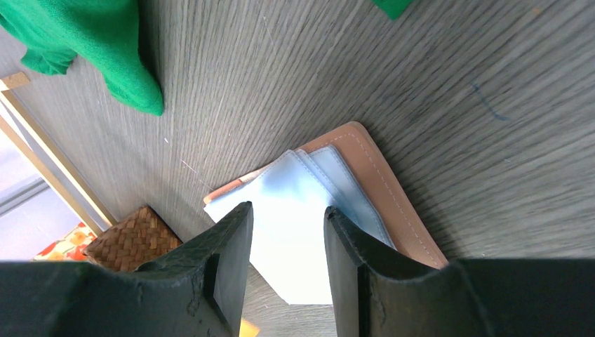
The distance from the camera to pixel (x=377, y=93) is 10.0cm.
The nearer to the camera, of pixel (x=367, y=262) and pixel (x=184, y=175), is pixel (x=367, y=262).
Measured from the camera, pixel (x=476, y=188) is 9.9cm away.
The camera is separated from pixel (x=17, y=130) by 45.5cm.
The camera is separated from pixel (x=565, y=140) by 7.7cm.
Looking through the camera, pixel (x=360, y=312) is about 7.0cm away.
Between pixel (x=476, y=188) and pixel (x=360, y=312), the distance is 6.0cm.
